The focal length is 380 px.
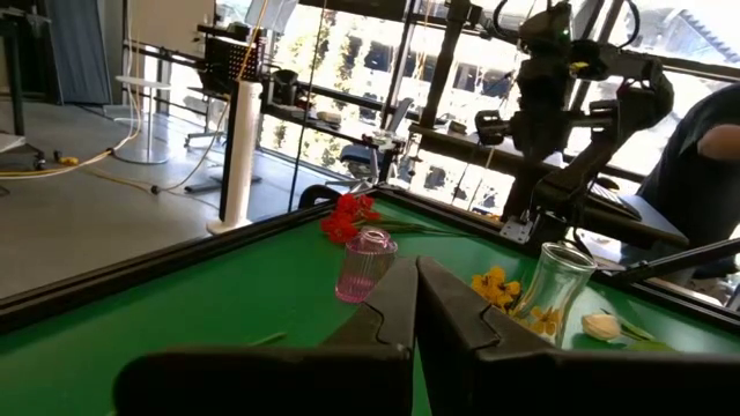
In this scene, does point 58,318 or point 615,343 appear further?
point 615,343

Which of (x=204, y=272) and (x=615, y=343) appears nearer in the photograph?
(x=204, y=272)

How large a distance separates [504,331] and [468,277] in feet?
1.73

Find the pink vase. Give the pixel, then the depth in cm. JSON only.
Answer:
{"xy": [367, 266], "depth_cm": 42.0}

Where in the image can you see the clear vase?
(555, 287)

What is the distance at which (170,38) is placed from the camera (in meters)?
3.58

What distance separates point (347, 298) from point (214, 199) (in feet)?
8.38

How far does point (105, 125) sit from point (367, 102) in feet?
8.50

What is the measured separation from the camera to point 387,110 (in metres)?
3.54

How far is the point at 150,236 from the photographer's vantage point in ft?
6.72

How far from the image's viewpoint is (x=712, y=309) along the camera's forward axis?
25.48 inches

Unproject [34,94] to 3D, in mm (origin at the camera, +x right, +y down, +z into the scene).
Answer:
(-3287, -1139, 3592)

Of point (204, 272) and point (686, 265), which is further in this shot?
point (686, 265)

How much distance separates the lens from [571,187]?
66.0cm

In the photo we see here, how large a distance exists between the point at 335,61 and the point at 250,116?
70.98 inches

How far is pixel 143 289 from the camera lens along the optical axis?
36.8 centimetres

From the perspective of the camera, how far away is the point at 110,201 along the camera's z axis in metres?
2.30

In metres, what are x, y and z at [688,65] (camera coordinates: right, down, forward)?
(2.249, -1.048, 2.651)

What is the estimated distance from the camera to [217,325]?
34.8 centimetres
